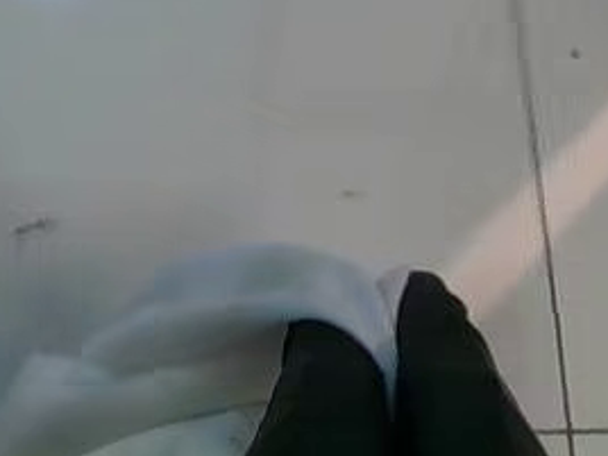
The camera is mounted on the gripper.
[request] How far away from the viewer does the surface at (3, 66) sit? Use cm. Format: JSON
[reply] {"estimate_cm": 79.3}
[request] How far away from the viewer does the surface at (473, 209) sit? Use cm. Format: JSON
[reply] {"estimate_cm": 79.1}
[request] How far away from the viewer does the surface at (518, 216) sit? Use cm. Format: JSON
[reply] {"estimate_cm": 79.3}
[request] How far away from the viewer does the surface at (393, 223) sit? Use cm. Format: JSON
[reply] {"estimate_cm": 78.1}
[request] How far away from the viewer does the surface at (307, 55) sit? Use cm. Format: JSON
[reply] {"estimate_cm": 82.6}
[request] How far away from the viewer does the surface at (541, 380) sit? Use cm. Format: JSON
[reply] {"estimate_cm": 74.2}
